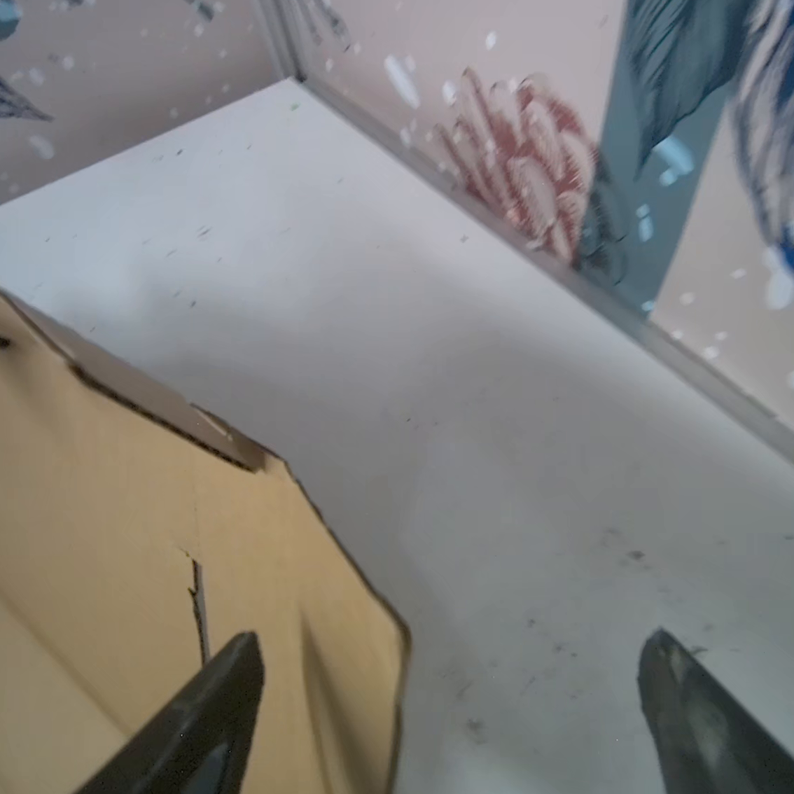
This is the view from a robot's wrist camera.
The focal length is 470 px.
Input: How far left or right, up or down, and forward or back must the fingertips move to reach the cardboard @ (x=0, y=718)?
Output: left: 25.2 cm, then down: 18.2 cm, then forward: 9.3 cm
